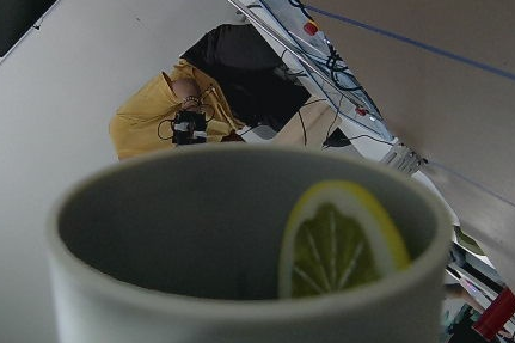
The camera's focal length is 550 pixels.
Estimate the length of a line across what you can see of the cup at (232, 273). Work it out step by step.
Real span ≈ 8.1 cm
Edges: (51, 273), (443, 273)
Apparent span = 443 - 51 = 392 px
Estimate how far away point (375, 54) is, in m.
0.781
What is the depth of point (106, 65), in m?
2.789
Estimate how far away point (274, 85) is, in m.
2.089
